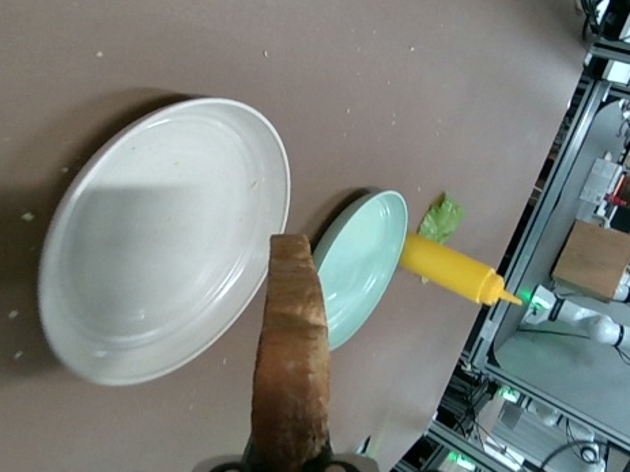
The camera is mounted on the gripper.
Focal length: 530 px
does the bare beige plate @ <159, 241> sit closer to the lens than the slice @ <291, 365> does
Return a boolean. false
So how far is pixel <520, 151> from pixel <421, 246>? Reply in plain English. Looks like 0.573 meters.
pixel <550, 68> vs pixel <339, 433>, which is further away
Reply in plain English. Farther: pixel <550, 68>
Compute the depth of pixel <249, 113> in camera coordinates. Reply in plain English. 0.344 meters.
